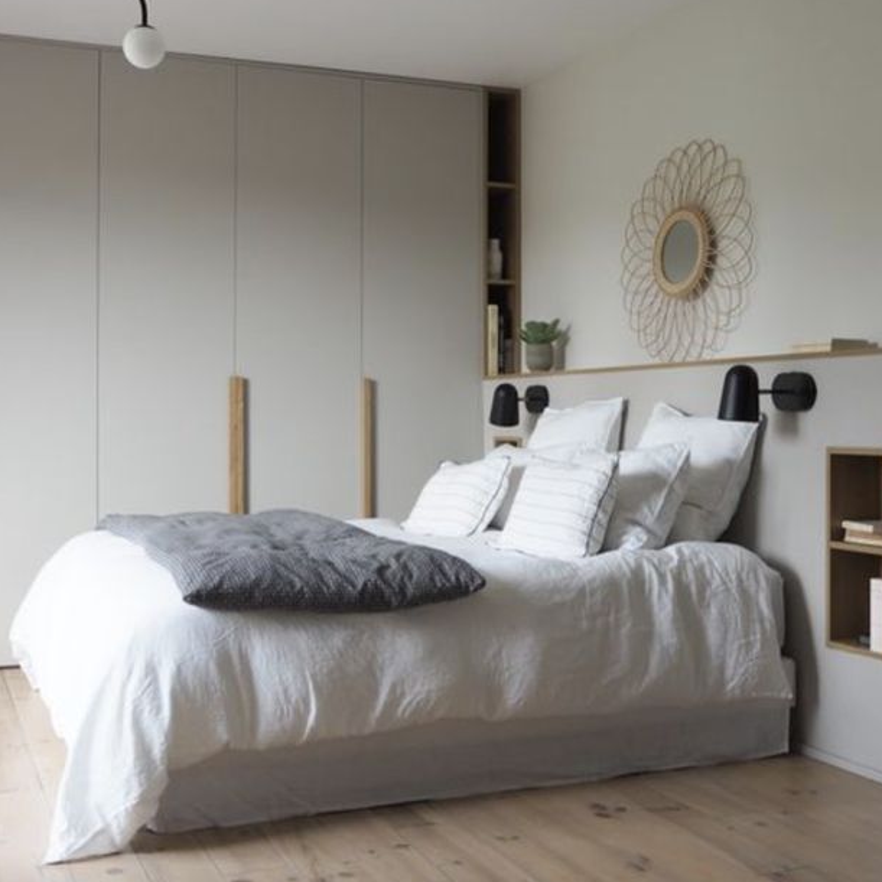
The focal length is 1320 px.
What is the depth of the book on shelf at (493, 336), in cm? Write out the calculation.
Opposite edges: (494, 303), (493, 378)
Actual span ~ 34.5 cm
Apparent span = sqrt((494 - 493)**2 + (378 - 303)**2) = 75 px
Depth = focal length * actual span / apparent span = 1320 * 34.5 / 75 = 607.2 cm
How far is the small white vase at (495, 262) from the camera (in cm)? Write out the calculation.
Opposite edges: (495, 238), (495, 281)
Actual span ~ 20.3 cm
Apparent span = 281 - 238 = 43 px
Depth = focal length * actual span / apparent span = 1320 * 20.3 / 43 = 623.2 cm
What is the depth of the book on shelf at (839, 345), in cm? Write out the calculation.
Opposite edges: (790, 347), (878, 344)
Actual span ~ 25.9 cm
Apparent span = sqrt((878 - 790)**2 + (347 - 344)**2) = 88 px
Depth = focal length * actual span / apparent span = 1320 * 25.9 / 88 = 388.5 cm
